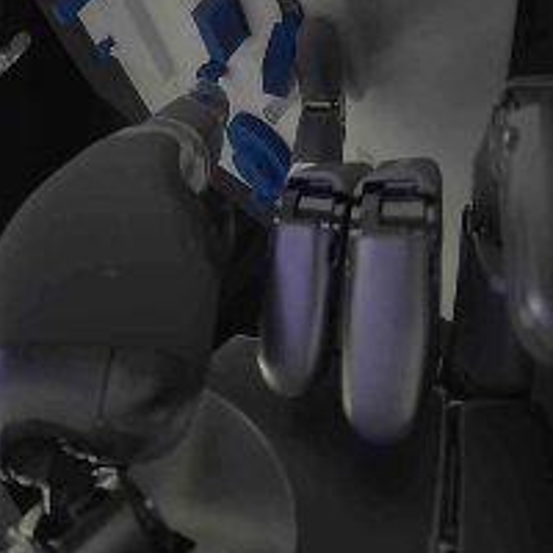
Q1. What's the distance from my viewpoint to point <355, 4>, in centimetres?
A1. approx. 10.7 centimetres

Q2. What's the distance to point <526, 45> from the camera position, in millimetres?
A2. approx. 85 millimetres

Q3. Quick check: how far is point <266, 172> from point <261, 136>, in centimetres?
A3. approx. 2.2 centimetres

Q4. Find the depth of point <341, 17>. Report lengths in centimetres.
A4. approx. 10.9 centimetres

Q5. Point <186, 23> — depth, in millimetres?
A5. approx. 204 millimetres

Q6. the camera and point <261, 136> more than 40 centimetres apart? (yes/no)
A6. no

